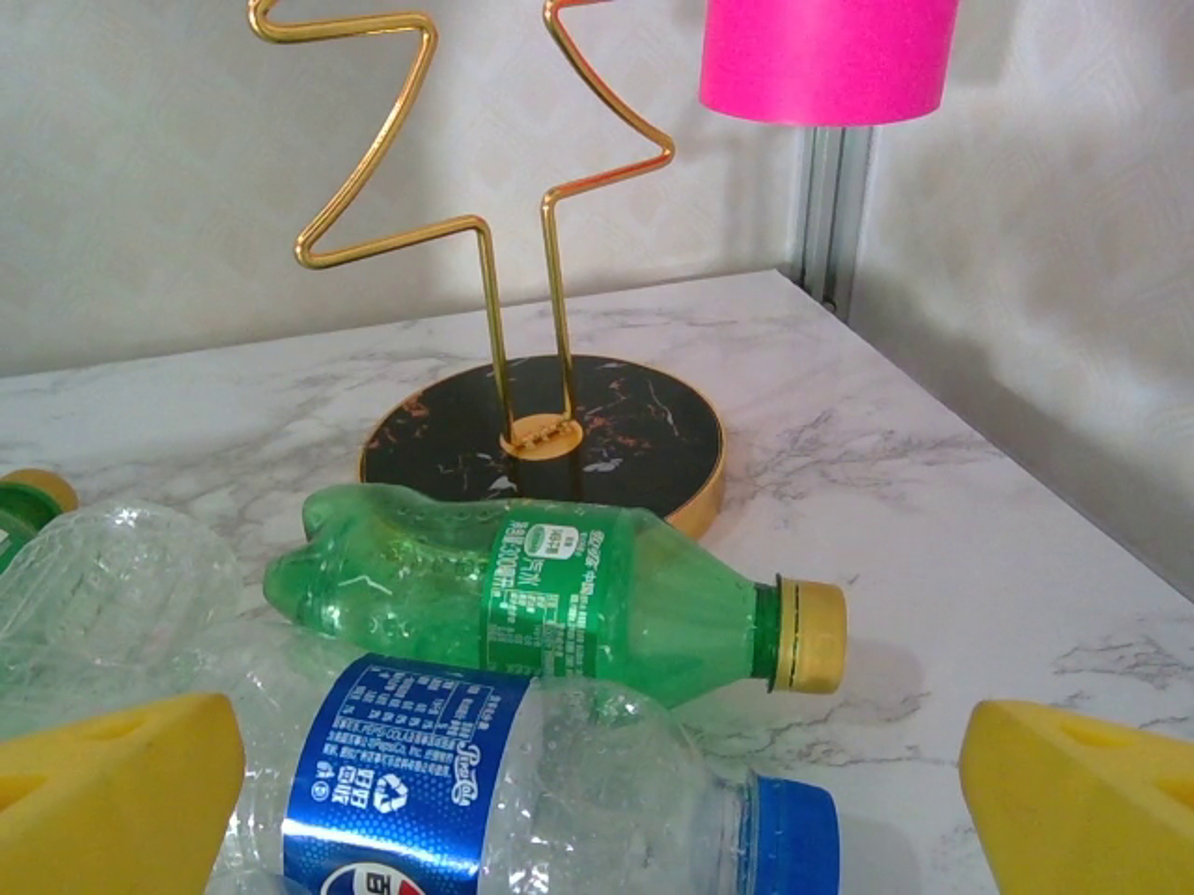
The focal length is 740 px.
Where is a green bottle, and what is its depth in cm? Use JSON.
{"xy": [541, 597], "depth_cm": 18.6}
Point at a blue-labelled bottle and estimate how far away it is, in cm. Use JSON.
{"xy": [487, 765], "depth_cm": 14.8}
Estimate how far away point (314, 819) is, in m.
0.146
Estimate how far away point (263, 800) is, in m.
0.152
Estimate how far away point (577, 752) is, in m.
0.156
